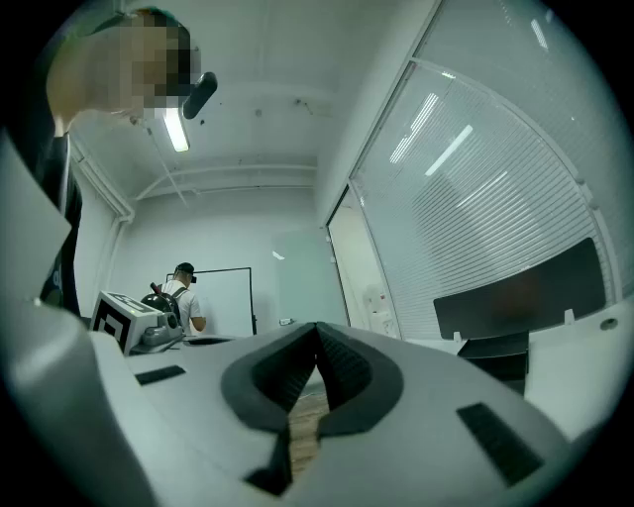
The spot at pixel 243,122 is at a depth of 1.63 meters.
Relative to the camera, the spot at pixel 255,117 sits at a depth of 1.61 meters.
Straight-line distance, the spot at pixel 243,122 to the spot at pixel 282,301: 2.63 meters.
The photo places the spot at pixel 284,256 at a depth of 2.14 meters.
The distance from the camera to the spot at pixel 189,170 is 1.93 meters.
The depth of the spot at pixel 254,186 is 2.53 meters.
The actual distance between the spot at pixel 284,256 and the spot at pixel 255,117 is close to 2.10 meters.
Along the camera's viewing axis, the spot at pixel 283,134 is 1.95 meters out.
